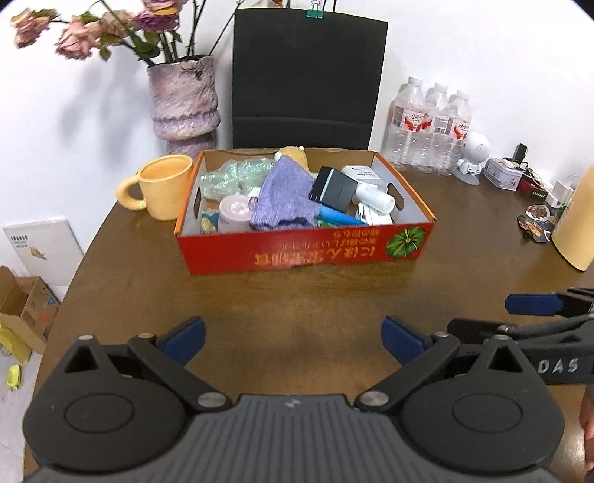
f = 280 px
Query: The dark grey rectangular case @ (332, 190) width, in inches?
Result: About 2.5 in
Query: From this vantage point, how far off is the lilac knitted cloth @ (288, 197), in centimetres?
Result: About 36.7 cm
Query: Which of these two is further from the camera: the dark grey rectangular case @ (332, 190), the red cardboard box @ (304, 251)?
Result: The dark grey rectangular case
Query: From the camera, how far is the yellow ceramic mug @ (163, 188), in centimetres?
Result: About 37.6 cm
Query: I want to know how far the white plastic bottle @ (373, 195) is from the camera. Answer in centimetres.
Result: About 39.6 cm
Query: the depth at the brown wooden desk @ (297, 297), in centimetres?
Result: About 32.5 cm
